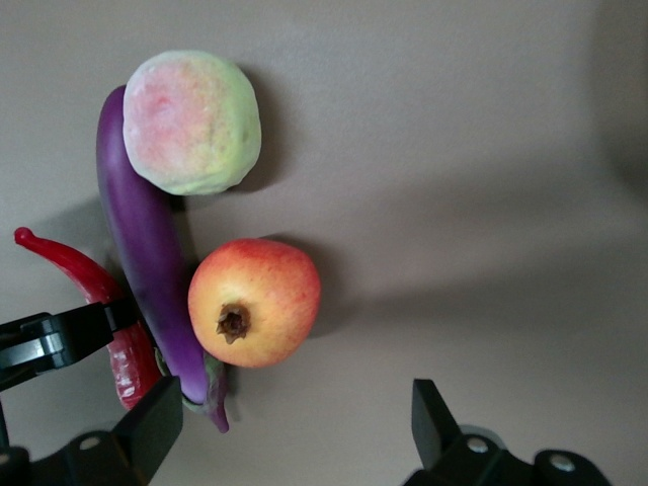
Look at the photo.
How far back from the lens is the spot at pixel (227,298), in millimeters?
About 209 mm.
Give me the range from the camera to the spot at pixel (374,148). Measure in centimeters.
About 24.0 cm.
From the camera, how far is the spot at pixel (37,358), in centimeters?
About 22.4 cm.
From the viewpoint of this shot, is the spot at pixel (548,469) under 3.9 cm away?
No.
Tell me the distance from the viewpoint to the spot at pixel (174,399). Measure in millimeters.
About 144 mm.
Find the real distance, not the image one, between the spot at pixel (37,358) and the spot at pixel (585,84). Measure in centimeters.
About 34.1 cm.
